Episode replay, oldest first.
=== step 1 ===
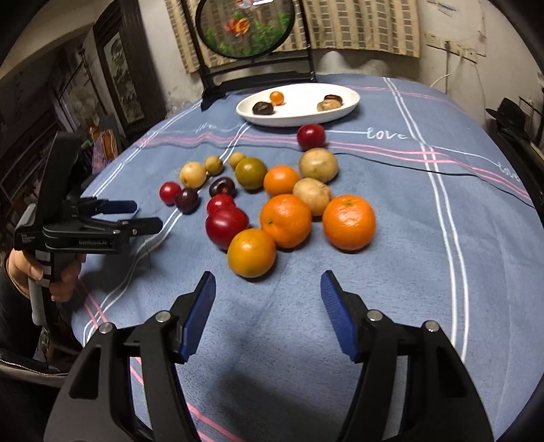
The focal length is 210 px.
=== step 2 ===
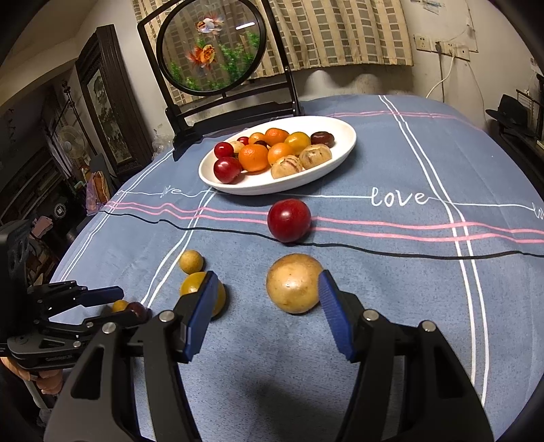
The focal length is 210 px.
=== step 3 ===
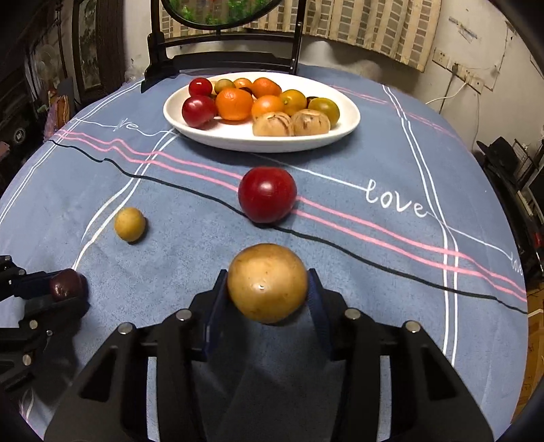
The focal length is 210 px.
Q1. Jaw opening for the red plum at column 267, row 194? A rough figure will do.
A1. 4 centimetres

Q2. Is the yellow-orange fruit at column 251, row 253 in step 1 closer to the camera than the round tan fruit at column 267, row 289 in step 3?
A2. no

